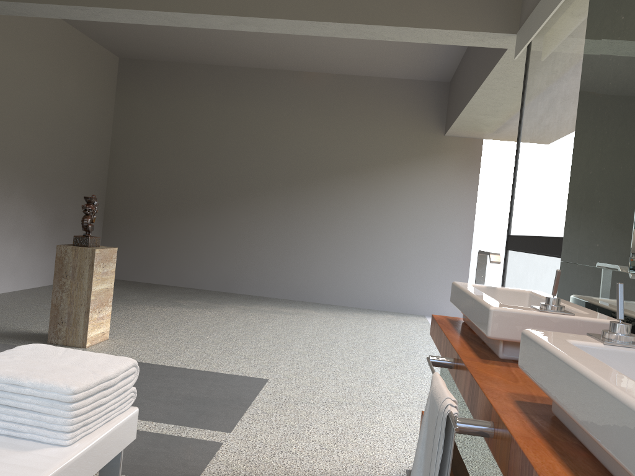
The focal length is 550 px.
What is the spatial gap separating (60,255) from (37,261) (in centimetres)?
264

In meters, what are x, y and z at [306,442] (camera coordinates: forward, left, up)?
(2.58, 0.05, -0.99)

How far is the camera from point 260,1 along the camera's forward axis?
11.6 feet

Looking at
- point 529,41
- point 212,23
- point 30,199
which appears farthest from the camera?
point 30,199

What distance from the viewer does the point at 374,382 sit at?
146 inches

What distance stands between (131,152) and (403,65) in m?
3.78

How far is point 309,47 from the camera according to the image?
20.3 ft

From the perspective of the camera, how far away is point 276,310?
6291 millimetres

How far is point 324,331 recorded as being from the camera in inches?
209

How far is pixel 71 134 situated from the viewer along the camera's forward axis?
21.4 ft

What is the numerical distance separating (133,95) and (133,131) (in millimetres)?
478

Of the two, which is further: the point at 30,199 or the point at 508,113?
the point at 30,199

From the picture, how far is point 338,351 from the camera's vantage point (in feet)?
14.9

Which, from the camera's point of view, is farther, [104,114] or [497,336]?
[104,114]

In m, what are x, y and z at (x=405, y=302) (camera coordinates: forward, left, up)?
(7.08, -1.13, -0.90)

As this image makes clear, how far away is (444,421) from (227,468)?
4.57 feet

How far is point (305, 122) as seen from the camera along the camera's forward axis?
7.20 m

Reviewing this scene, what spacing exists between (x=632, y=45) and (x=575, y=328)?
0.89 metres

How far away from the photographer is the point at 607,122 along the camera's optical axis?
5.89 feet

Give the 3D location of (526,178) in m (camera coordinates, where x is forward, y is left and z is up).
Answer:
(4.92, -1.87, 0.48)

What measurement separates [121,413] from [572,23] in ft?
21.9

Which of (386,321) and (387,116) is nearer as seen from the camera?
(386,321)

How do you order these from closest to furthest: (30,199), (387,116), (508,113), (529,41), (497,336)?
(497,336), (529,41), (508,113), (30,199), (387,116)
